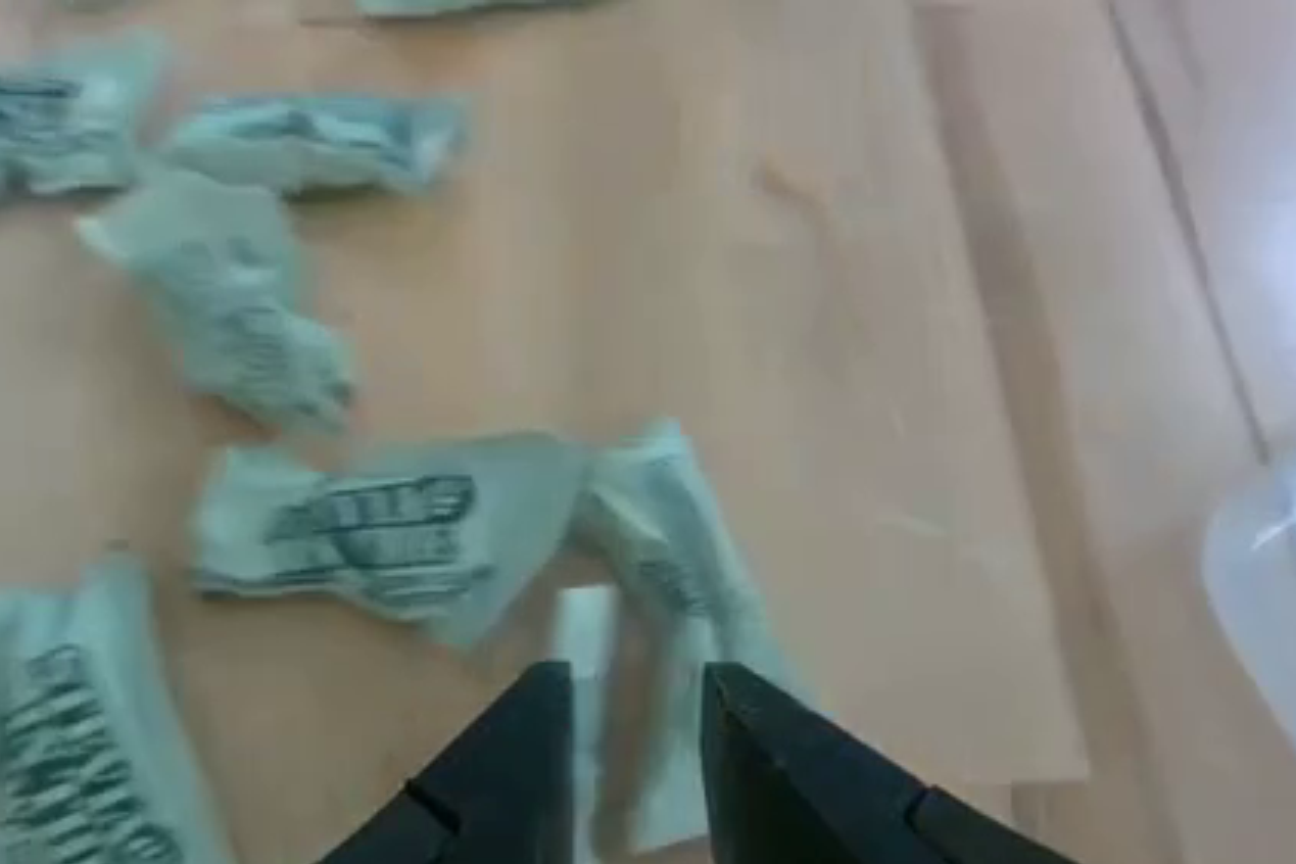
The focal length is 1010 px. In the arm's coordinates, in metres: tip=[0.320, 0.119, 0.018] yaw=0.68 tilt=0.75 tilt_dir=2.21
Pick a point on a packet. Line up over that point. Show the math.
Packet: pixel (684, 553)
Going straight down, the gripper lands at: (632, 765)
Gap right in the picture ~ 0.006 m
Gap up in the picture ~ 0.028 m
Picture right, in the arm's axes = (cos(yaw), sin(yaw)) = (cos(0.68), sin(0.68)) = (0.778, 0.629)
Picture up, in the arm's axes = (-sin(yaw), cos(yaw)) = (-0.629, 0.778)
Move = gap right * picture right + gap up * picture up = 0.006 * (0.778, 0.629) + 0.028 * (-0.629, 0.778) = (-0.013, 0.026) m
Target = tip + move = (0.320, 0.119) + (-0.013, 0.026) = (0.307, 0.145) m
Length of the move = sqrt((-0.013)**2 + 0.026**2) = 0.029 m
Lined up before moving (within 0.02 m)? 0.029 >= 0.02, so no
